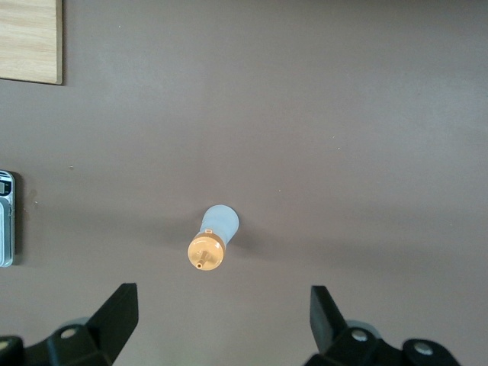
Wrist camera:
<question>Estimate depth: the bottle at (219,226). Write numbers in words.</question>
<answer>forty-eight centimetres</answer>
<question>Does the ray from the fingers go within 4 centimetres of the bottle at (219,226)?</question>
<answer>no</answer>
